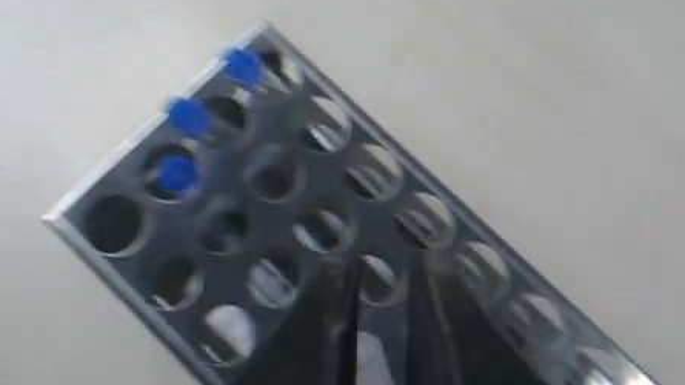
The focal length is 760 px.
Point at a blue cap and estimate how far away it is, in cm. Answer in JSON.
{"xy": [242, 63], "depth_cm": 26.0}
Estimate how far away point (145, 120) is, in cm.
36.4
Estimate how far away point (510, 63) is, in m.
0.40
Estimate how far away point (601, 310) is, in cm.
36.1
